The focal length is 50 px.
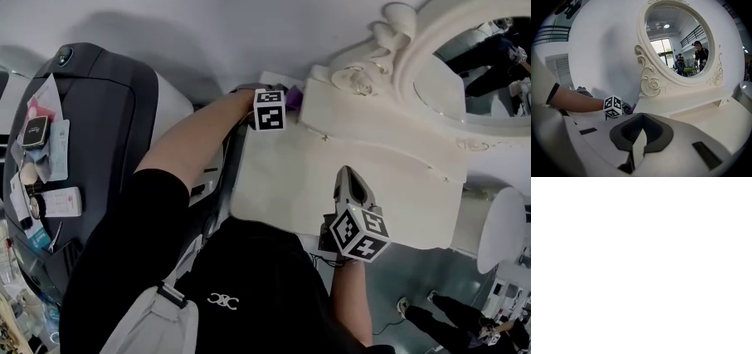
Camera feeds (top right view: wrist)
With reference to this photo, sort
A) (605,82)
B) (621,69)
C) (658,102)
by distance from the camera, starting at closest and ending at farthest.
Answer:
1. (658,102)
2. (621,69)
3. (605,82)

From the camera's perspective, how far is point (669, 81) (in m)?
0.277

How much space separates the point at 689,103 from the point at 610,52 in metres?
0.594

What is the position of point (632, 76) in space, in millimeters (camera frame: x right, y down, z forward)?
(-68, -77, 348)

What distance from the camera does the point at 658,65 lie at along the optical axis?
0.248 meters

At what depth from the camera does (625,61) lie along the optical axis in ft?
1.039

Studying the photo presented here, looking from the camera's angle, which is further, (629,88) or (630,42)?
(629,88)

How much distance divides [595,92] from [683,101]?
82.9 centimetres

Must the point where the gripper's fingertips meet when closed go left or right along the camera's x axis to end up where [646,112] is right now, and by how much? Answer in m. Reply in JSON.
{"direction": "right", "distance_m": 0.025}

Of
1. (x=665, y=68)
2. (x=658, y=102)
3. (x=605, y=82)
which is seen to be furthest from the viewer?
(x=605, y=82)

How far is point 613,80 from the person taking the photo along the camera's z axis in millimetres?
389

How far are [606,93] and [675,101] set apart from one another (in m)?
0.583

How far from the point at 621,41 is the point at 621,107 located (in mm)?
409

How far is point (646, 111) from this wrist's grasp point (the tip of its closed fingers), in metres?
0.150

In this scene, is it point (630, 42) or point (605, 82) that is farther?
point (605, 82)

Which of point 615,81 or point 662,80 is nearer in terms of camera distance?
point 662,80

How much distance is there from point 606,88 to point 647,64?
420 mm

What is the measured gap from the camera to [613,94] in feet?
1.453

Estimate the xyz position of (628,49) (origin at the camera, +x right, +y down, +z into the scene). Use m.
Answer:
(-0.092, -0.246, 0.283)

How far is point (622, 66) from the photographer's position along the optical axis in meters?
0.335

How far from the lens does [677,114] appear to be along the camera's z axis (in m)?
0.265

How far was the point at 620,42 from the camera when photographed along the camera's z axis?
26.8 centimetres

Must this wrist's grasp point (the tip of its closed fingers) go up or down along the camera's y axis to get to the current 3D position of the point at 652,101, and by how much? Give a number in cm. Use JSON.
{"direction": "down", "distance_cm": 3.0}

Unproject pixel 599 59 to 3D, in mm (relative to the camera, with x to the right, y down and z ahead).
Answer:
(-368, -244, 339)

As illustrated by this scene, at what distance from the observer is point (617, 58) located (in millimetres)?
317

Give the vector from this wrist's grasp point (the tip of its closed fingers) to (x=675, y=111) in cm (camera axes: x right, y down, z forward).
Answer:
(15.1, 5.1, 9.0)

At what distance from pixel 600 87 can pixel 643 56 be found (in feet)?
1.627
